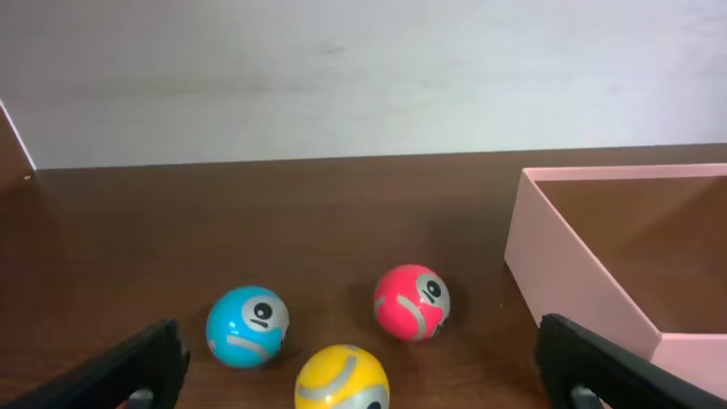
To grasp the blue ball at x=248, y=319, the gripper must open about 5 cm.
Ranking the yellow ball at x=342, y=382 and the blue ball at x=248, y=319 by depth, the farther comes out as the blue ball.
